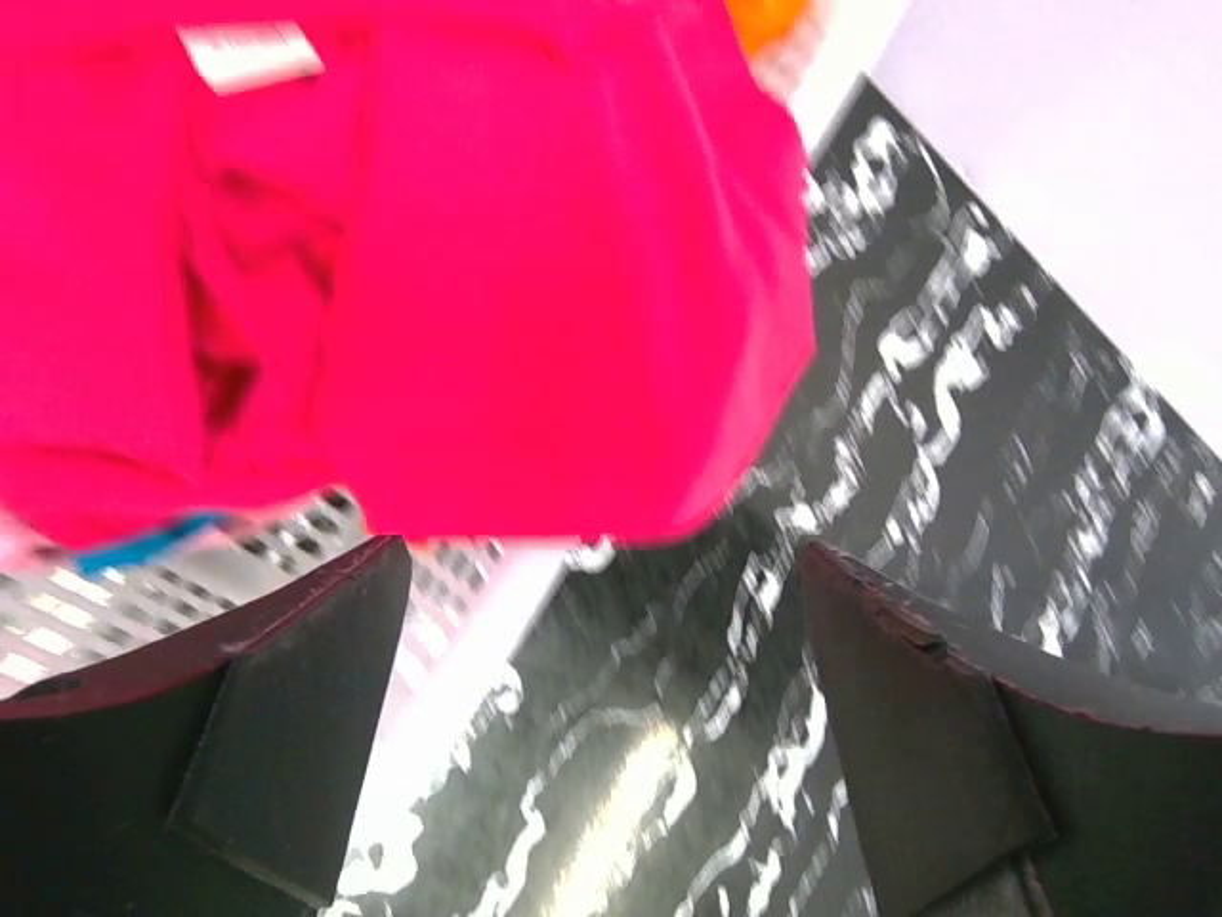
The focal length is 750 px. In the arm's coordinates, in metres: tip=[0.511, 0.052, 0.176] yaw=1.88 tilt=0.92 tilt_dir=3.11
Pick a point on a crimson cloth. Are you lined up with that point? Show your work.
Crimson cloth: pixel (472, 276)
Spot straight below the gripper: (524, 533)
Gap right in the picture: about -0.018 m
Gap up in the picture: about 0.063 m
Picture right, in the arm's axes = (cos(yaw), sin(yaw)) = (cos(1.88), sin(1.88)) = (-0.304, 0.953)
Picture up, in the arm's axes = (-sin(yaw), cos(yaw)) = (-0.953, -0.304)
Move = gap right * picture right + gap up * picture up = -0.018 * (-0.304, 0.953) + 0.063 * (-0.953, -0.304) = (-0.055, -0.036) m
Target = tip + move = (0.511, 0.052) + (-0.055, -0.036) = (0.456, 0.016) m
Length of the move = sqrt((-0.055)^2 + (-0.036)^2) = 0.066 m
Lined up (within 0.02 m)? 0.066 >= 0.02, so no
